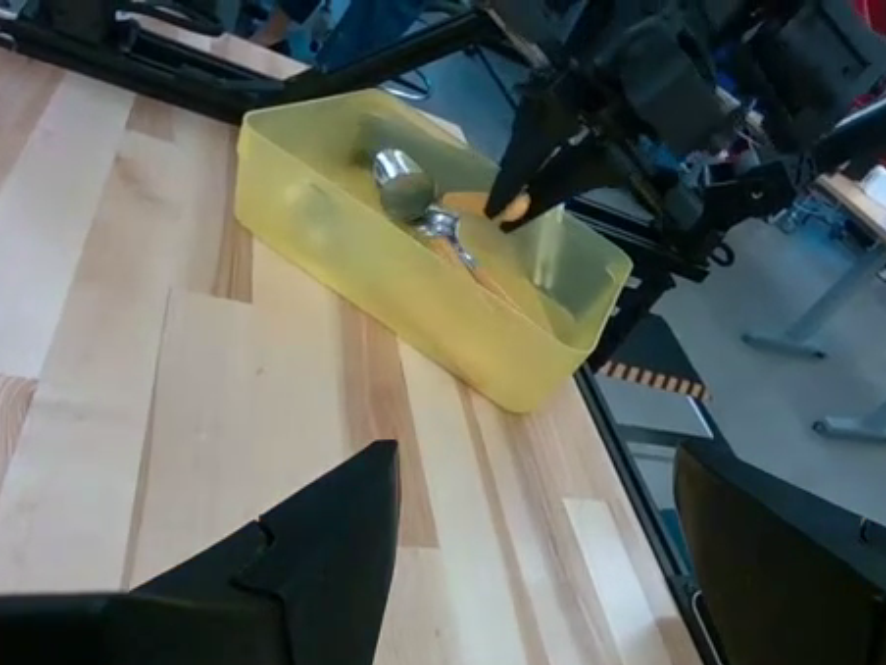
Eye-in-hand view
remaining stroke from fingertips to the yellow tray @ 516,344: 259mm
